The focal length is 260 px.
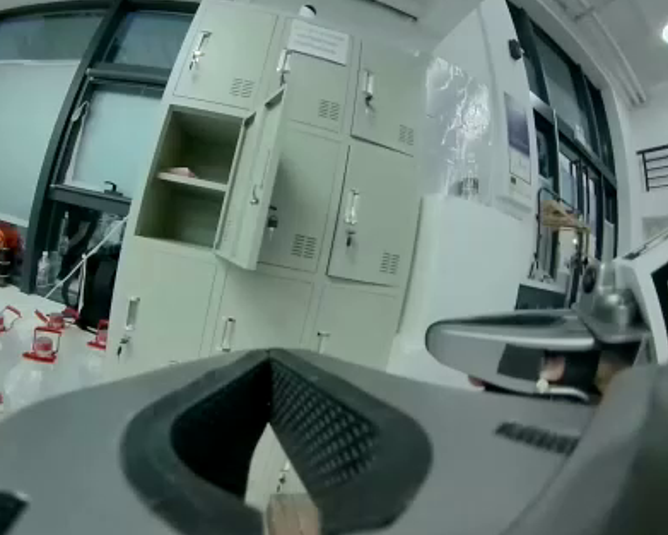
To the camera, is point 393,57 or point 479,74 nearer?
point 393,57

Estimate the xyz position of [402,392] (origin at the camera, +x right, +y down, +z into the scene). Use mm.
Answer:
(24, 42, 87)

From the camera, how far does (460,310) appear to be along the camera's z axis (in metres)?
0.912

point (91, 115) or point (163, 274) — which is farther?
point (91, 115)

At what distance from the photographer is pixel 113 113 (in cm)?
101.6

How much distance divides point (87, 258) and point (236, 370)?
130.0cm

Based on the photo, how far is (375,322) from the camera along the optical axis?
2.865ft

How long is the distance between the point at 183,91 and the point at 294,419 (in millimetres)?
872

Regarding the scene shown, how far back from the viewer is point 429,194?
899 millimetres

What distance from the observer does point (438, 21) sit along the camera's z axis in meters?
1.333

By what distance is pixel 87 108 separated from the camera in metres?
0.929

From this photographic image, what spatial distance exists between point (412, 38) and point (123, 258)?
2089 mm

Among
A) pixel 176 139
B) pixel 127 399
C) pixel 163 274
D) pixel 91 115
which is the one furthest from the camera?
pixel 91 115

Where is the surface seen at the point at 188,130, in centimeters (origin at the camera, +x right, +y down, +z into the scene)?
(-55.3, -53.6, 80.7)

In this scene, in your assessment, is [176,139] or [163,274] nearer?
[163,274]

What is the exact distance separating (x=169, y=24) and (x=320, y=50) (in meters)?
1.467

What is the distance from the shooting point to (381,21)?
1.284 metres

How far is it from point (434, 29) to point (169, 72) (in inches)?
73.52

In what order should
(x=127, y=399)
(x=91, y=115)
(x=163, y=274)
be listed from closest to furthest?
(x=127, y=399), (x=163, y=274), (x=91, y=115)

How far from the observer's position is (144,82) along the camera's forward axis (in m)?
1.022

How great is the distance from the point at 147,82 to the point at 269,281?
1490 mm

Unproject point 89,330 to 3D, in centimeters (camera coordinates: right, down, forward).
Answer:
(-109.2, 35.0, 85.6)

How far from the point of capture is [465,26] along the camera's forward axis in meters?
1.299
